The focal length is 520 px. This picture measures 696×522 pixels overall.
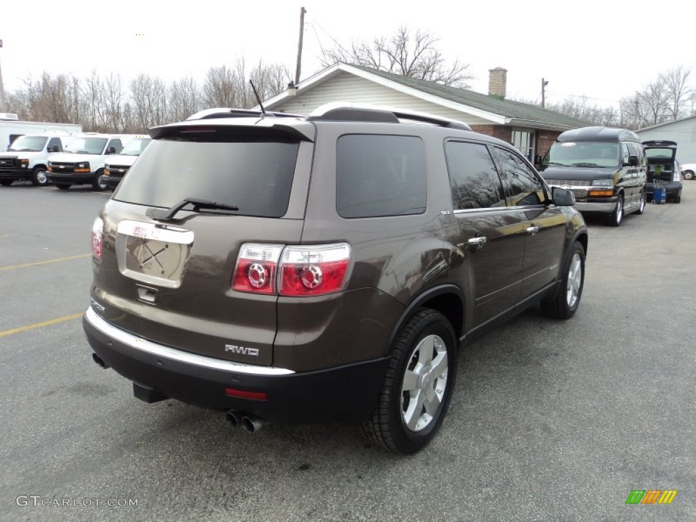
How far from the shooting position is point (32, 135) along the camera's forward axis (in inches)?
865

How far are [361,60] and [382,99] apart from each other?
93.5 ft

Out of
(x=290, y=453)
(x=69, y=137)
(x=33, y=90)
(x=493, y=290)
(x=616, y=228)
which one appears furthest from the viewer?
(x=33, y=90)

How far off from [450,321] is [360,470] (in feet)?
3.51

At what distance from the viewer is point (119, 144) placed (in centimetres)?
2081

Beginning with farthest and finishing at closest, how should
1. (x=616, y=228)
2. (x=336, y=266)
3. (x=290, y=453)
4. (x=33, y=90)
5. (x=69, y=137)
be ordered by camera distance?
(x=33, y=90)
(x=69, y=137)
(x=616, y=228)
(x=290, y=453)
(x=336, y=266)

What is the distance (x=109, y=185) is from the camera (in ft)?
61.2

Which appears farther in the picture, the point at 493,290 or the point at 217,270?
the point at 493,290

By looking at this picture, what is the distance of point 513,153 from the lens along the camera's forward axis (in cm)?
431

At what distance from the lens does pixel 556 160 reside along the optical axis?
13508 mm

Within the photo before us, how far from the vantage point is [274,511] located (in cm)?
247

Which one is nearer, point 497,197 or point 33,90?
point 497,197

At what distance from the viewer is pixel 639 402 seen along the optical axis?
3.59 metres

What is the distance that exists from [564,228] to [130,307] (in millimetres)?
3859

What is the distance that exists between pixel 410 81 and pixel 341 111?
17.0 meters

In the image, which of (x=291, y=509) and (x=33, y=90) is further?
(x=33, y=90)

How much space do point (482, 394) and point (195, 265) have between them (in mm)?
2300

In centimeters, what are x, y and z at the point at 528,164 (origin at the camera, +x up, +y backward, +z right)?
(84, -454, 158)

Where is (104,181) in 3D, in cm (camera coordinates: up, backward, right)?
(285, -1872, -877)

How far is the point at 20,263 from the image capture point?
757 centimetres

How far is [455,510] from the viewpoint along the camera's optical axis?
8.21 feet

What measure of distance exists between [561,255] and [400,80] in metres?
14.6

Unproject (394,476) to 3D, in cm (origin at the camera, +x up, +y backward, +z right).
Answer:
(-114, -276, 25)
